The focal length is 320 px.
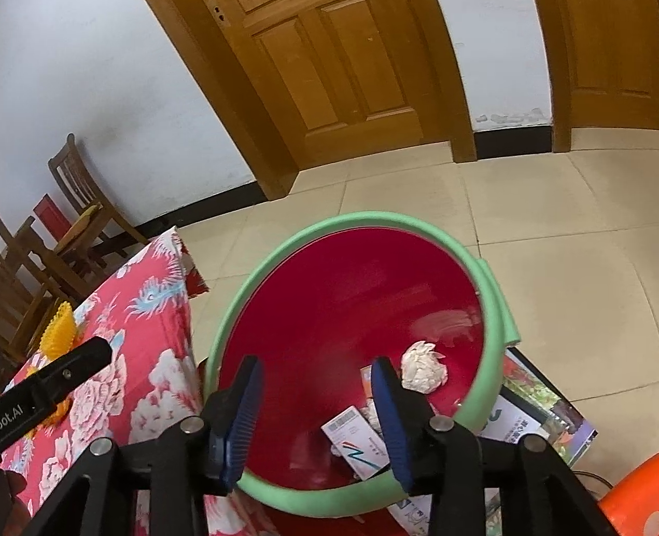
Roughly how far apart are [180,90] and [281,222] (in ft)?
2.570

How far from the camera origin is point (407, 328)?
385mm

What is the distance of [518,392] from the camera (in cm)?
34.6

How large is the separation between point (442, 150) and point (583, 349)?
1026 millimetres

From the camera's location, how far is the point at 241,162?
4.699 ft

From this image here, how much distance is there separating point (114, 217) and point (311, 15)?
1.536 metres

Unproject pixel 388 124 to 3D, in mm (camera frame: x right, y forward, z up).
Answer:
(274, 1349, 658)

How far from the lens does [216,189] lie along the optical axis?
157.3 cm

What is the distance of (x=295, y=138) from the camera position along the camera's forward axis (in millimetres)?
1492

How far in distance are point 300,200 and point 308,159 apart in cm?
27.0

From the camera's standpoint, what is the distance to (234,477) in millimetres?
68

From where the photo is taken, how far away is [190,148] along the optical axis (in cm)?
139.6

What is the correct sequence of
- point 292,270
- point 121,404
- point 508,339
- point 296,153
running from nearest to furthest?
point 508,339 < point 121,404 < point 292,270 < point 296,153

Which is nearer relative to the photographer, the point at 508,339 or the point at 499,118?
the point at 508,339

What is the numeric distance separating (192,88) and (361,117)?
77.5 cm

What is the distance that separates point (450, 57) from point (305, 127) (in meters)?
0.780

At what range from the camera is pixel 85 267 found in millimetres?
1408

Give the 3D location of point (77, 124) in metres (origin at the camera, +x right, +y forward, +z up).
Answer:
(-1.440, 1.275, 0.860)

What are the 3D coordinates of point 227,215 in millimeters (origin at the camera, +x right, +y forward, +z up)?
(-549, 1650, 287)

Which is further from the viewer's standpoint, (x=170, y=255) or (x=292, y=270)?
(x=170, y=255)

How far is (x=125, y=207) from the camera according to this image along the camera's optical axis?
1750 millimetres

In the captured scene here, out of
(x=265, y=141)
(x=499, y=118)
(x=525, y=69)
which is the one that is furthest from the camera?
(x=265, y=141)

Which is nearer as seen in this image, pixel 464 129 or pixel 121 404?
pixel 121 404
